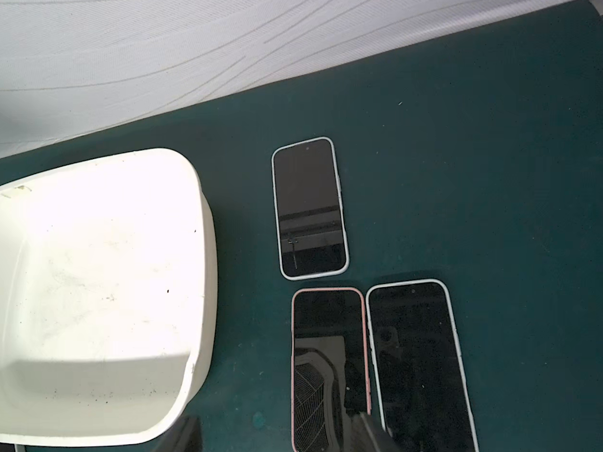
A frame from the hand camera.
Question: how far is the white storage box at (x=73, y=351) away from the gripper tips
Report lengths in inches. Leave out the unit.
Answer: 16.7

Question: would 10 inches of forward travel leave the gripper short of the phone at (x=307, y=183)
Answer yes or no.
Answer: Yes.

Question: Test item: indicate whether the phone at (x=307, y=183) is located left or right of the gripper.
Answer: right

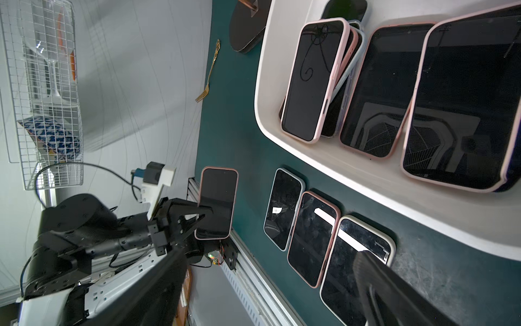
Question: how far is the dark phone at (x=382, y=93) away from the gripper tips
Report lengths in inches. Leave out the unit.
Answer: 9.7

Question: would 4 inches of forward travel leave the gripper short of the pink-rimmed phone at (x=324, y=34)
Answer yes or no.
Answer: Yes.

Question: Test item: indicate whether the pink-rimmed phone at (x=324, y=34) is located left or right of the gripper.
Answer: right

